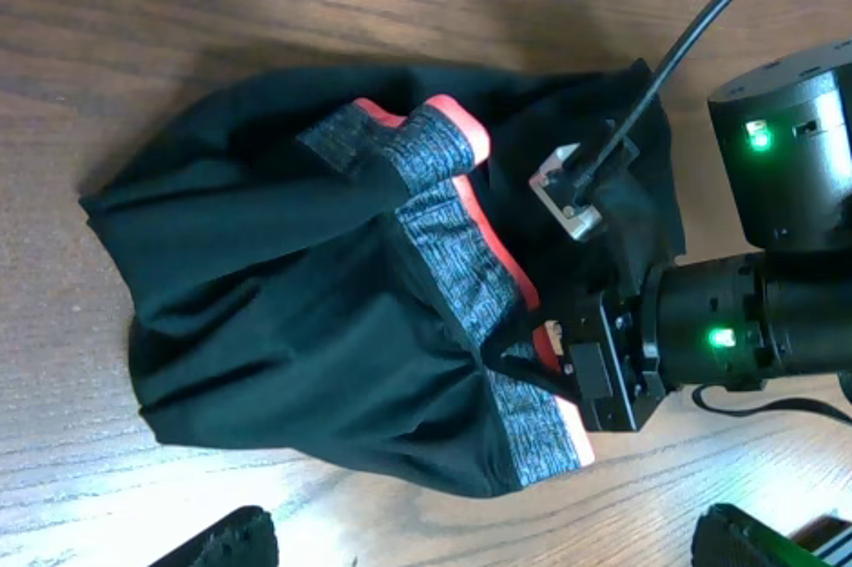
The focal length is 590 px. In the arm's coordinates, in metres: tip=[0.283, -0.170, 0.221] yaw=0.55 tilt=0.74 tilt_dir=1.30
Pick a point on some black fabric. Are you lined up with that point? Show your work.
Black fabric: pixel (300, 352)
Going straight down, the gripper lands at: (230, 404)
Error right in the image ~ 0.031 m
Error up in the image ~ 0.024 m
Image right, in the arm's axes = (cos(yaw), sin(yaw)) = (cos(0.55), sin(0.55)) = (0.853, 0.523)
Image up, in the arm's axes = (-sin(yaw), cos(yaw)) = (-0.523, 0.853)
Move = error right * image right + error up * image up = 0.031 * (0.853, 0.523) + 0.024 * (-0.523, 0.853) = (0.014, 0.037) m
New position = tip + move = (0.283, -0.170) + (0.014, 0.037) = (0.297, -0.133) m
Distance to move = sqrt(0.014**2 + 0.037**2) = 0.040 m
Lined up (within 0.02 m)? 0.040 >= 0.02, so no
